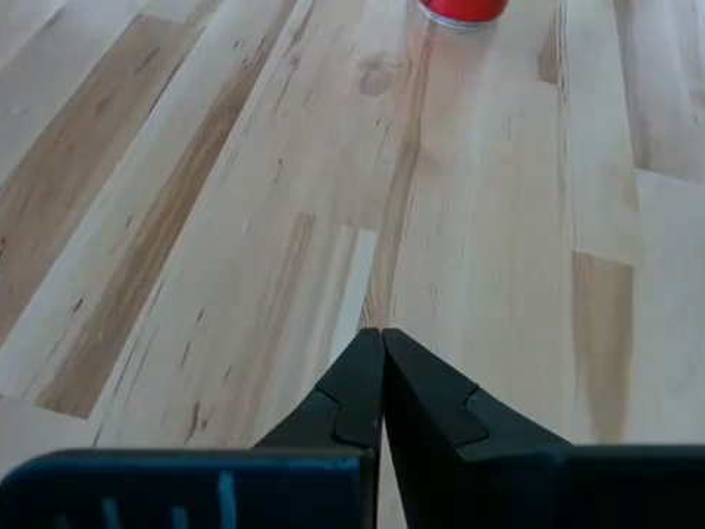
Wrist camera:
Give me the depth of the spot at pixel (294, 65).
approximately 0.281 m

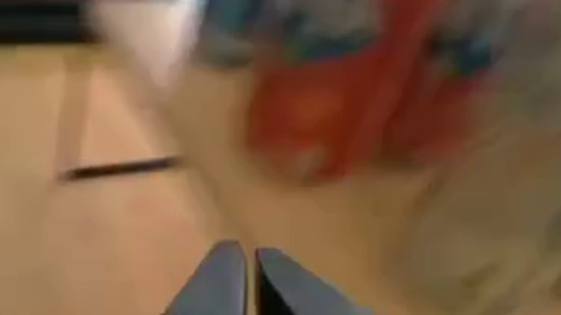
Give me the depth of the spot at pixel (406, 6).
approximately 0.237 m

